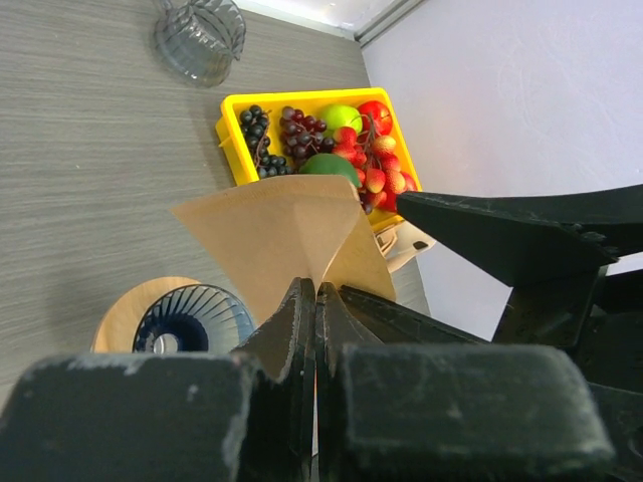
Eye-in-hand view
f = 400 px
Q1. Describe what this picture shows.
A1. A black gripper holds a brown paper filter above a grey wood-grain surface, with a ribbed dripper on a round wooden piece, a clear glass vessel and a container of fruit nearby.

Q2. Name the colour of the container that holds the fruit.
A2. Bright yellow

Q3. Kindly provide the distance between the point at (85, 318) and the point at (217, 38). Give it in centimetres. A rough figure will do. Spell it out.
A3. Thirty-eight centimetres.

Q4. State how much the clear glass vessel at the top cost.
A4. The photo can't show what it cost.

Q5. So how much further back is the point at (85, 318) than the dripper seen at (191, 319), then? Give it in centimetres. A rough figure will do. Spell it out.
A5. Seven centimetres.

